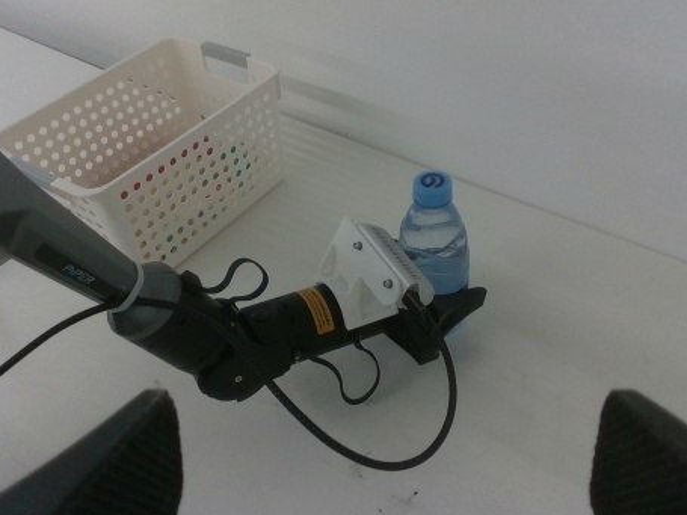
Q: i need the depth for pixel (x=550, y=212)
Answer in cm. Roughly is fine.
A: about 76 cm
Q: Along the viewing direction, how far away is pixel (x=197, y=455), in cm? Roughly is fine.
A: about 56 cm
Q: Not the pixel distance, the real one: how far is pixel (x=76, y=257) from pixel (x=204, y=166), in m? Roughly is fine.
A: about 0.31 m
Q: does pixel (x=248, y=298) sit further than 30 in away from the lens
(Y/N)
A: N
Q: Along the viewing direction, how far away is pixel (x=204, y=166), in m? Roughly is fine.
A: about 0.70 m
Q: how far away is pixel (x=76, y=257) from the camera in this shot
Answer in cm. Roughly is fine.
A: about 40 cm
